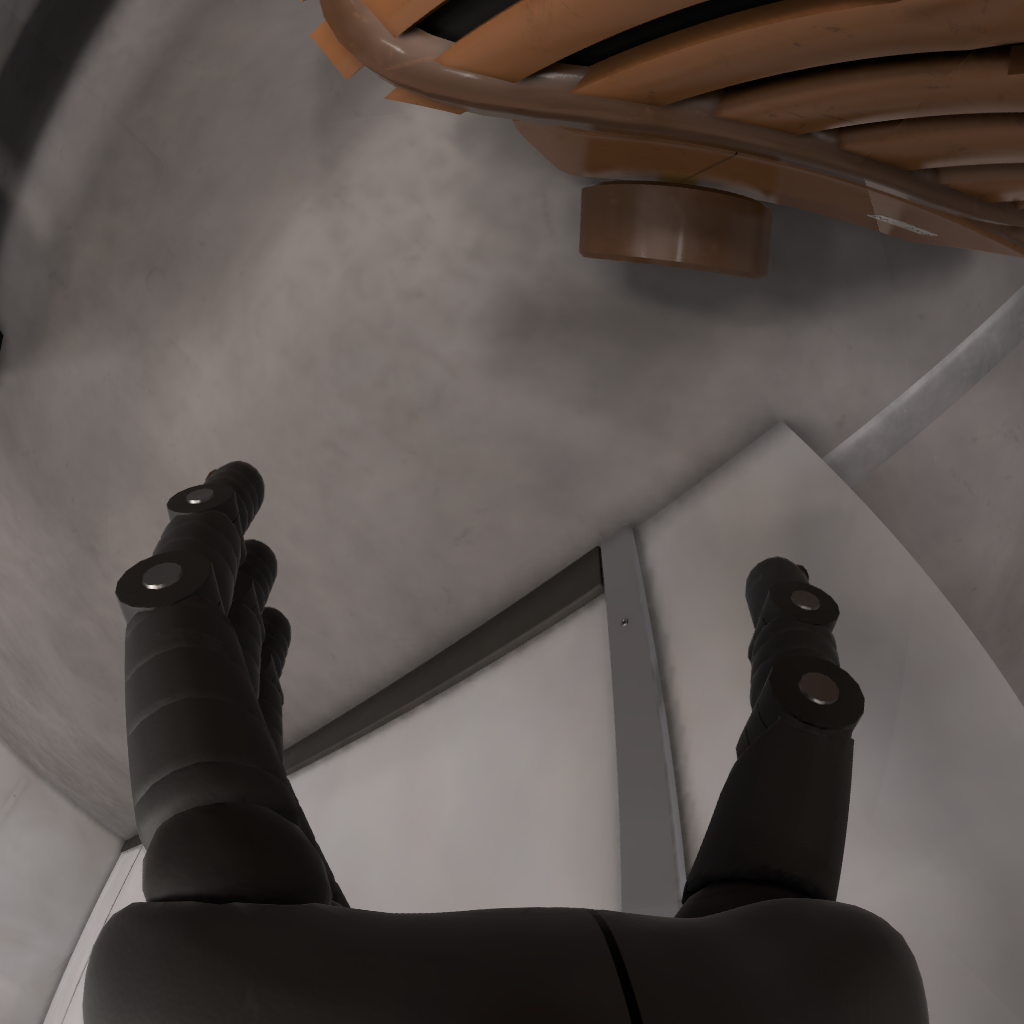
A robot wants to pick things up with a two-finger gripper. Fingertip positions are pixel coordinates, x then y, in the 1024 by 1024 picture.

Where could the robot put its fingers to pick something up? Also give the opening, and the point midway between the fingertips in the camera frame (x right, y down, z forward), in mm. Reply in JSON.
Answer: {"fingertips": [[677, 281], [685, 175]], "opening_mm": 80, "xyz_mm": [120, -199, 310]}

